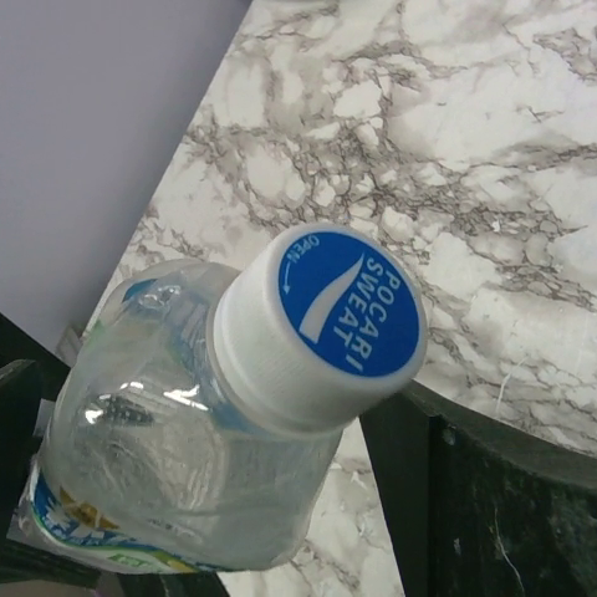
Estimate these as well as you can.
Would you say the blue-topped white cap is left or right of the gripper? right
The bottle near (143,490) within 0.1 meters of the fingers' ends? yes
the depth at the blue-topped white cap? ~0.080 meters
